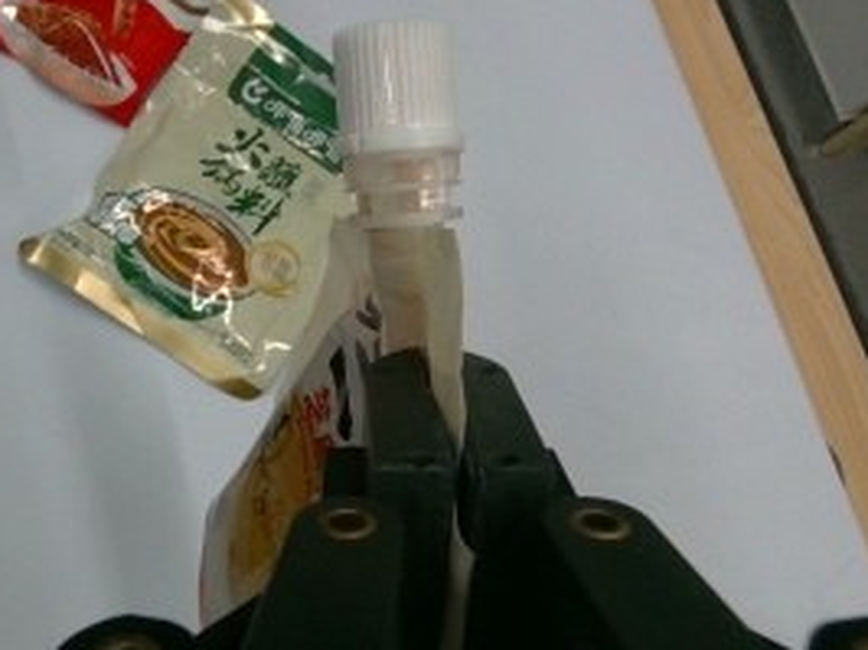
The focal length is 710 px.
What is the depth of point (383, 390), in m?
0.095
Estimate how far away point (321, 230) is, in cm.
36.2
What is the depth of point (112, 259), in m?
0.316
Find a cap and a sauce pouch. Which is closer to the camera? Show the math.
Cap: at (396, 57), depth ≈ 10.2 cm
Sauce pouch: at (93, 27), depth ≈ 34.0 cm
Compare the depths: 10.2 < 34.0
Closer: cap
